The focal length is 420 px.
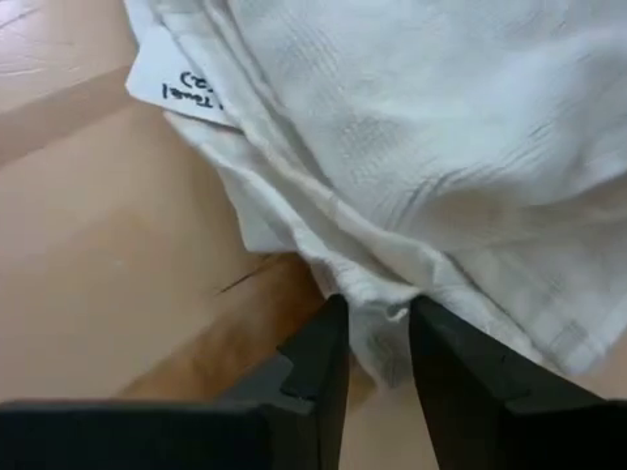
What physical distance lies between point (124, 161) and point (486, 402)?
12.4 cm

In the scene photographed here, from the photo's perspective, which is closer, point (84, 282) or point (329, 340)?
point (329, 340)

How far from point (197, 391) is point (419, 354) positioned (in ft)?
0.211

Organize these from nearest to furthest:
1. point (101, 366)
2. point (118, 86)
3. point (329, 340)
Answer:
point (329, 340)
point (101, 366)
point (118, 86)

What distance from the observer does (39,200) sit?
128mm

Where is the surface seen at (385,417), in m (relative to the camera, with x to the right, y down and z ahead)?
(0.022, 0.055, 0.126)

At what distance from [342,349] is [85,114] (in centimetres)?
11.6

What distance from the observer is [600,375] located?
0.145m

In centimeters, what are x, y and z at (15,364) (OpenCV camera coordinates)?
(-7.6, 3.3, 11.2)

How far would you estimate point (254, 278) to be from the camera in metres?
0.132

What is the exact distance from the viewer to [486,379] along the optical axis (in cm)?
6.2

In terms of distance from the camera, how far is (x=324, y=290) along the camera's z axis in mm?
124

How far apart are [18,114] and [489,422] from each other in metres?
0.153

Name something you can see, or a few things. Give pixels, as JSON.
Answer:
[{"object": "white label", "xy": [175, 80]}]

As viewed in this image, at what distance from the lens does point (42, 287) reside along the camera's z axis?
0.120 m

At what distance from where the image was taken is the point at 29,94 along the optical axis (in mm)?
138

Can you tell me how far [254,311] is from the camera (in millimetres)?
129

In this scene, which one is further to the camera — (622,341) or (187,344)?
(622,341)
